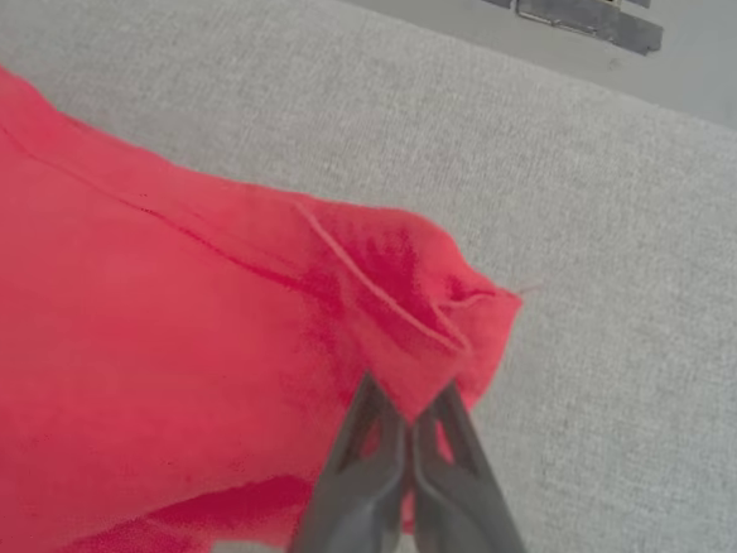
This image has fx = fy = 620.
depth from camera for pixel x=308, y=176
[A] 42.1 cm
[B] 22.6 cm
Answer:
[B] 22.6 cm
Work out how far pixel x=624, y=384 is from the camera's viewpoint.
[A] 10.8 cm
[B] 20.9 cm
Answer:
[B] 20.9 cm
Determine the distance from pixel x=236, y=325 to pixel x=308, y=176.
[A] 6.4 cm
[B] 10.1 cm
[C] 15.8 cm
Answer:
[A] 6.4 cm
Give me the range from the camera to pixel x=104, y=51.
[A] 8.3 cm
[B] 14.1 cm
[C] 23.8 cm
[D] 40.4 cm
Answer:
[C] 23.8 cm
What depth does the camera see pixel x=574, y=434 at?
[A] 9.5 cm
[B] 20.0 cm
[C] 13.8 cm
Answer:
[B] 20.0 cm
